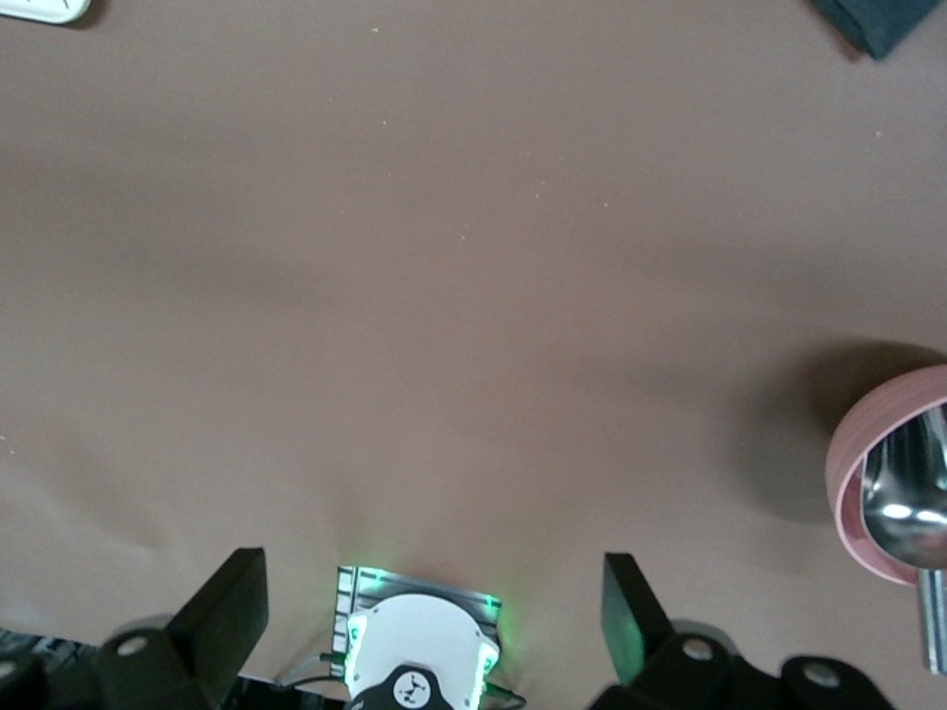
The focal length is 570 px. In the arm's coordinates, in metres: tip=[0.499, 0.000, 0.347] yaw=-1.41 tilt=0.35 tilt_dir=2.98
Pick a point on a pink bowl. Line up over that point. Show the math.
Pink bowl: pixel (919, 391)
Going straight down, the gripper lands at: (506, 250)
Offset right in the image ≈ 0.306 m
Offset up in the image ≈ -0.077 m
Image right, in the arm's axes = (cos(yaw), sin(yaw)) = (cos(-1.41), sin(-1.41)) = (0.160, -0.987)
Image up, in the arm's axes = (-sin(yaw), cos(yaw)) = (0.987, 0.160)
Move = offset right · image right + offset up · image up = 0.306 · (0.160, -0.987) + (-0.077) · (0.987, 0.160) = (-0.027, -0.314) m
Goal = tip + move = (0.499, 0.000) + (-0.027, -0.314) = (0.472, -0.314) m
Distance to move = √((-0.027)² + (-0.314)²) = 0.315 m
Lined up before moving (within 0.02 m)? 0.315 ≥ 0.02, so no
